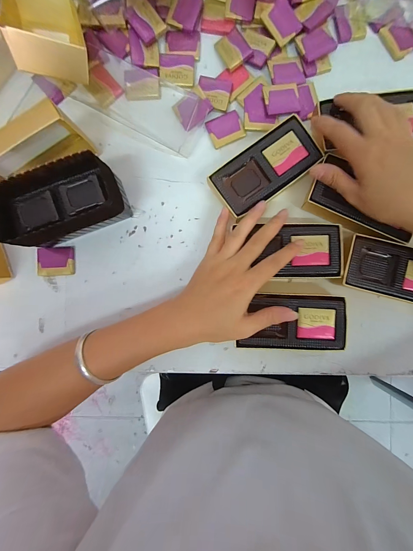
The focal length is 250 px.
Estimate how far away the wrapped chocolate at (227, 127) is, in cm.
28.4
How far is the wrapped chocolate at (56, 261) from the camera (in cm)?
28.4
